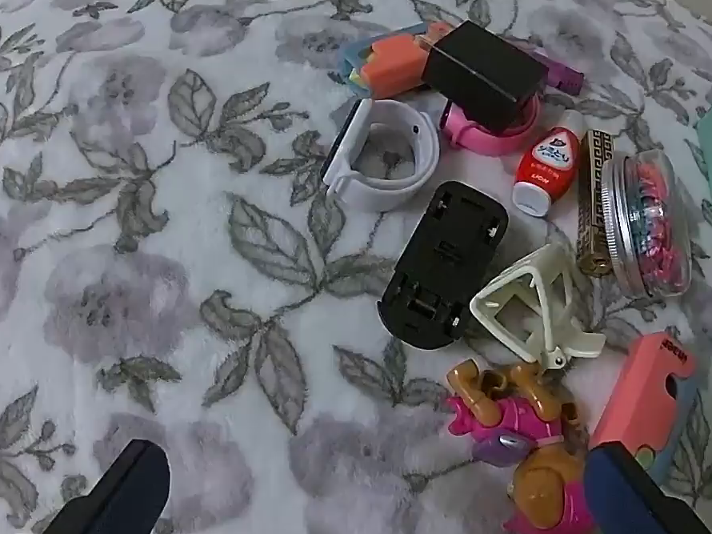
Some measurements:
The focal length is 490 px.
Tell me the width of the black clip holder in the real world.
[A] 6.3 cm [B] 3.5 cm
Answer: B
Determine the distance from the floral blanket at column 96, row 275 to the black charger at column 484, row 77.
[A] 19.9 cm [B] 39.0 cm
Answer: A
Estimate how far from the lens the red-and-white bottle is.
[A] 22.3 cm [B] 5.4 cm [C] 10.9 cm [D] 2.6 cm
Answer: A
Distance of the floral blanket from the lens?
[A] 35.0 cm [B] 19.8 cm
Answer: B
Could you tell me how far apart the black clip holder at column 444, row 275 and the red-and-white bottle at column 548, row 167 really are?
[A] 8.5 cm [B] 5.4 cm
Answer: A
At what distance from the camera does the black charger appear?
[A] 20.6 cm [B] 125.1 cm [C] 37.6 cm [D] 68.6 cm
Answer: A
